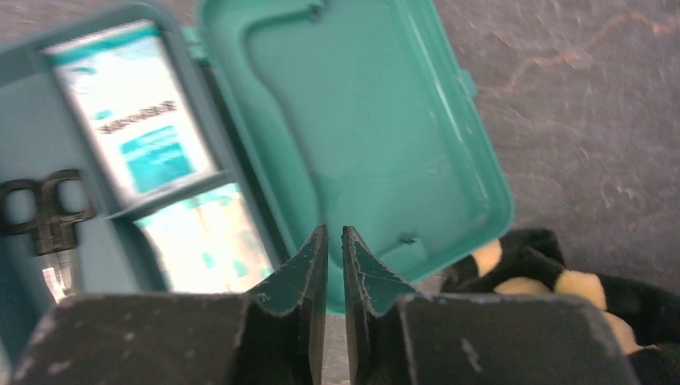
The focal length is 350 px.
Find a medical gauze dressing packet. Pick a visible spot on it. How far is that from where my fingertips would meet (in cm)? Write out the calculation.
Where the fingertips would meet: pixel (334, 232), depth ≈ 15.0 cm
Medical gauze dressing packet: pixel (111, 67), depth ≈ 20.1 cm
Forward = object depth - fingertip depth = 20.1 - 15.0 = 5.1 cm
Right of the fingertips ≈ -13.1 cm
Down from the fingertips ≈ -9.1 cm
Straight-line distance = √(forward² + right² + down²) = √(5.1² + (-13.1)² + (-9.1)²) = 16.7 cm
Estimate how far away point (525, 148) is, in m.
0.333
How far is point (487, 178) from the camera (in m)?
0.258
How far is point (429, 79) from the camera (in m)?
0.264
